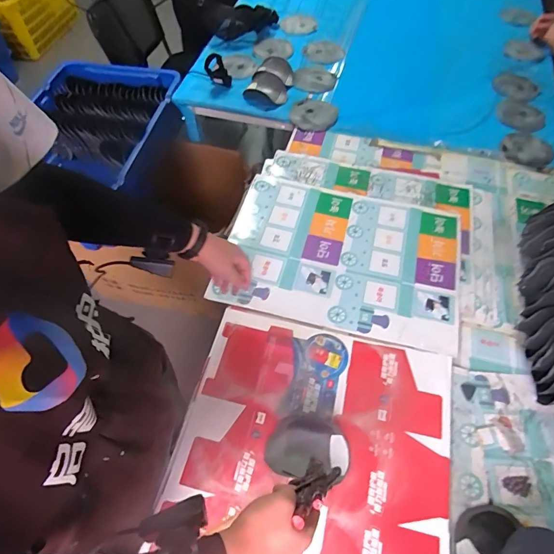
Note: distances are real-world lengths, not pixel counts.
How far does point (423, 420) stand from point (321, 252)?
0.417 meters

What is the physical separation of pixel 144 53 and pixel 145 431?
202.7cm

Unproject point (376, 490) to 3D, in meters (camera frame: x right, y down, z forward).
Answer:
(0.170, 0.362, 0.643)

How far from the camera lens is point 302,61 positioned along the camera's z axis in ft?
4.600

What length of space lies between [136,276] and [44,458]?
1.199 m

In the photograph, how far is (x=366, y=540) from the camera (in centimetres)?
60.8

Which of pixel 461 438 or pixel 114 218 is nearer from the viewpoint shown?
pixel 114 218

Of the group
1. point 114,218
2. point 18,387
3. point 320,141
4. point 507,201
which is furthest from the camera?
point 320,141

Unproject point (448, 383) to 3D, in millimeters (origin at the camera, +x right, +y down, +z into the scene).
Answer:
(338, 210, 740)

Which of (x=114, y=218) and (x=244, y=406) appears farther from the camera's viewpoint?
(x=244, y=406)

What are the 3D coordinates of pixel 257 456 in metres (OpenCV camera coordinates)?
(-0.035, 0.318, 0.672)

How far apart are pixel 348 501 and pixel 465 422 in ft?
0.875

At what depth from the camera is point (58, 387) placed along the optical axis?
287 millimetres

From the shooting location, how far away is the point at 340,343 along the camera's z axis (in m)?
0.780

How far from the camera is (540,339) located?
2.354 feet

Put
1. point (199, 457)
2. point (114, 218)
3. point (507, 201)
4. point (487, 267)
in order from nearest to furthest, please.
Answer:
point (114, 218), point (199, 457), point (487, 267), point (507, 201)

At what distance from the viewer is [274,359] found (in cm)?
76.7

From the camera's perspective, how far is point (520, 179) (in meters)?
1.060

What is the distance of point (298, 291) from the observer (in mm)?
836

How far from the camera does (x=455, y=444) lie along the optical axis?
2.274ft

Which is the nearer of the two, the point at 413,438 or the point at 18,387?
the point at 18,387

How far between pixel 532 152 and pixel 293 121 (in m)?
0.715

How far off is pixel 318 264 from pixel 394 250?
0.193 meters
